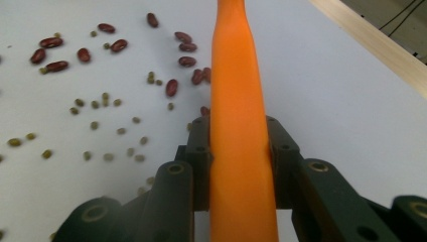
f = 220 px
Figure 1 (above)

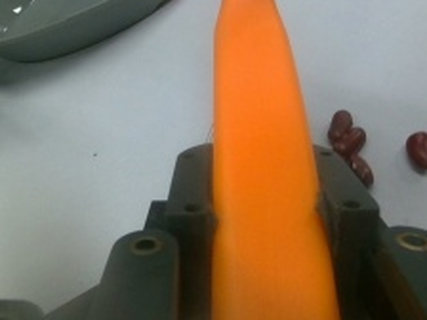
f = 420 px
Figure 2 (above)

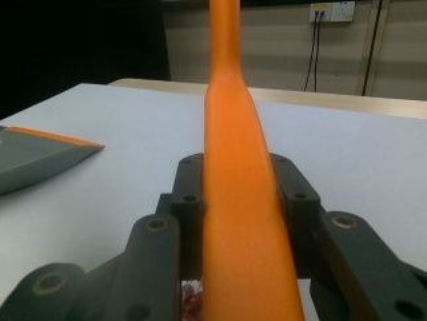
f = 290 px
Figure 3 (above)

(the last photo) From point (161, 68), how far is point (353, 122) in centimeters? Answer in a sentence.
In the real scene, point (161, 68) and point (353, 122) are separated by 111.8 cm, point to point.

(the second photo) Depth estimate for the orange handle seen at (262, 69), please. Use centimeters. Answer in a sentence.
Along the camera's viewing axis, the orange handle seen at (262, 69) is 9.3 cm out.

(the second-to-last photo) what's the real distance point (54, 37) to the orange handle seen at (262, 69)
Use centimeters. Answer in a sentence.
The Euclidean distance from point (54, 37) to the orange handle seen at (262, 69) measures 22.6 cm.

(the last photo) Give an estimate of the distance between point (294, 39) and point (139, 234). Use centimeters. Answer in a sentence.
The distance of point (294, 39) from point (139, 234) is about 142.0 cm.

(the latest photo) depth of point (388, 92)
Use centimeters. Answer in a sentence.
Point (388, 92) is at a depth of 129.3 cm.

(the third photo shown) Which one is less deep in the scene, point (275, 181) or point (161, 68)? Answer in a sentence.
Of point (275, 181) and point (161, 68), the lower depth value goes to point (275, 181).

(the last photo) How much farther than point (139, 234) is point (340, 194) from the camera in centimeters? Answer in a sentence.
Seen from the camera, point (340, 194) lies further off than point (139, 234) by about 15.8 cm.

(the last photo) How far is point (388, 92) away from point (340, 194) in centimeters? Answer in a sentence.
From point (388, 92) to point (340, 194) it is 130.6 cm.

